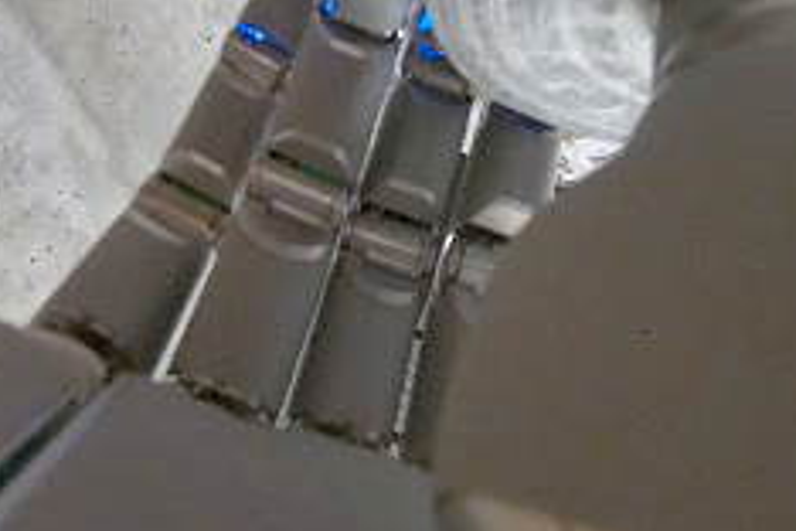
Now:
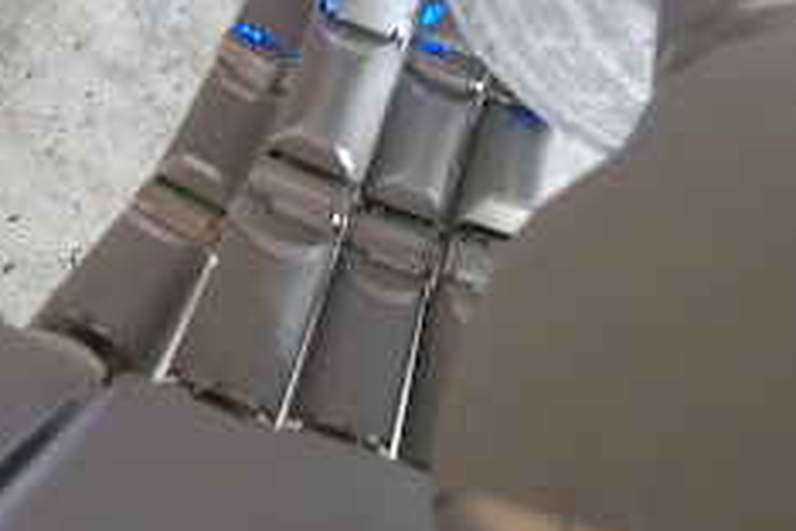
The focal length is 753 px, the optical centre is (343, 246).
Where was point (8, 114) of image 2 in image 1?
out of view
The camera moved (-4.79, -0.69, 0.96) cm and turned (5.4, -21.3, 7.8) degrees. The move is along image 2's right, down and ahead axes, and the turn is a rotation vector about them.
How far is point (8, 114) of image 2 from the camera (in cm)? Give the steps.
Same point in image 1: out of view, so can't triangulate
Depth by eye ~ 44.9 cm
